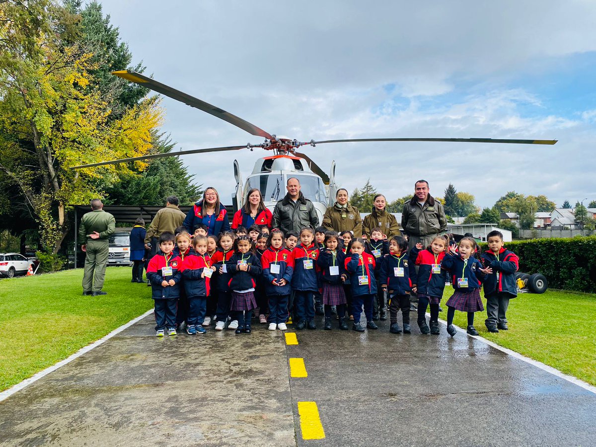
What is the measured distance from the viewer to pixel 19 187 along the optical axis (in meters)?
28.2

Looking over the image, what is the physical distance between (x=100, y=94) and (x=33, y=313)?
72.1 feet

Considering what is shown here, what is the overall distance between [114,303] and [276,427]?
6.63 m

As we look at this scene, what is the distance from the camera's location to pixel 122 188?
30000mm

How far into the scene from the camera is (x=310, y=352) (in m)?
5.20

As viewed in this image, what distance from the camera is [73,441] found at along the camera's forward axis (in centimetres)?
297

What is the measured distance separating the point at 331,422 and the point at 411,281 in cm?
397

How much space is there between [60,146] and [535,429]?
25861 mm

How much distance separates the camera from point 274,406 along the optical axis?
3547 mm

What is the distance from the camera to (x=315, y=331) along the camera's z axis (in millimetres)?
6469

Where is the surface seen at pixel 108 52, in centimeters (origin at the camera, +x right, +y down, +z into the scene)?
(-1295, -1166, 2961)

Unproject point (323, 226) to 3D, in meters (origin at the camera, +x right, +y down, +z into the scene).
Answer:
(0.45, 0.05, 7.84)

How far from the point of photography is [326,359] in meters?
4.92

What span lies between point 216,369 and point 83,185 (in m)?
23.6

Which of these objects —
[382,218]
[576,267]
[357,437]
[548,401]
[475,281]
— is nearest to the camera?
[357,437]

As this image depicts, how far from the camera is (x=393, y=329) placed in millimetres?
6391

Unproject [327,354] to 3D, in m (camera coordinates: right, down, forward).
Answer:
(0.34, 1.55, 5.14)

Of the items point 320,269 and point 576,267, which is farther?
point 576,267

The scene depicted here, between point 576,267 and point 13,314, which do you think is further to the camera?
point 576,267

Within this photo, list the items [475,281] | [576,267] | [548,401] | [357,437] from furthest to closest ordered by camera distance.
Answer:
1. [576,267]
2. [475,281]
3. [548,401]
4. [357,437]

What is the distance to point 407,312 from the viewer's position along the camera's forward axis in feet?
21.7

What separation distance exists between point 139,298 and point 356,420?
24.9 ft

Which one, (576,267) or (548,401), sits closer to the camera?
(548,401)
